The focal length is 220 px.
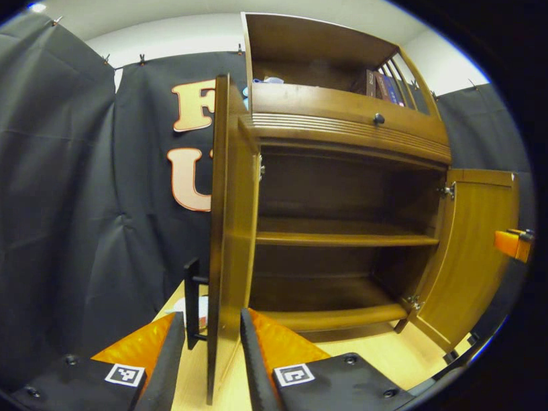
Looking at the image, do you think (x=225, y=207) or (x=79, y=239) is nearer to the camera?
(x=225, y=207)

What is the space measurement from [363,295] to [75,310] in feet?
3.66

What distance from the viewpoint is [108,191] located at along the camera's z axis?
72.3 cm

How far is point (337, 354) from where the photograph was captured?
450 millimetres

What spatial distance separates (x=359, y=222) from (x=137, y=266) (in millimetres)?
1001

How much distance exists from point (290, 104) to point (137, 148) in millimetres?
796

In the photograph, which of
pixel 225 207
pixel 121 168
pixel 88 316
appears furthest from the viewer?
pixel 121 168

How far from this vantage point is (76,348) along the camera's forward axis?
389 millimetres

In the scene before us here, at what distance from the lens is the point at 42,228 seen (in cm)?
36.5

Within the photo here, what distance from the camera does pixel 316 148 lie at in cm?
42.9

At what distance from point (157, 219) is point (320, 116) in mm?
863

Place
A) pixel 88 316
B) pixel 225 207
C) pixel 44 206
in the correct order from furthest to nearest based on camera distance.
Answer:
pixel 88 316 → pixel 44 206 → pixel 225 207

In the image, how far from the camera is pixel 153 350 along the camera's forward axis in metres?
0.07

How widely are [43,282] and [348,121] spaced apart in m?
1.01

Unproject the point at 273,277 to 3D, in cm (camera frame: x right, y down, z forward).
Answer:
(0.9, 32.5, 81.7)

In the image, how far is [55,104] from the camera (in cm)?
36.1

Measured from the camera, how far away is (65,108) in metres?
0.42

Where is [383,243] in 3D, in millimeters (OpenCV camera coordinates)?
(270, 94, 465)

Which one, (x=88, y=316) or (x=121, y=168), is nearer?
(x=88, y=316)

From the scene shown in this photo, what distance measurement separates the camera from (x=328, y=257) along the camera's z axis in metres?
0.83

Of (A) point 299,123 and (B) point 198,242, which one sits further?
(B) point 198,242

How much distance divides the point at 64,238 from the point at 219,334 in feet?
2.42

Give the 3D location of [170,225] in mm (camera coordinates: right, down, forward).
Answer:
(-481, 106, 909)
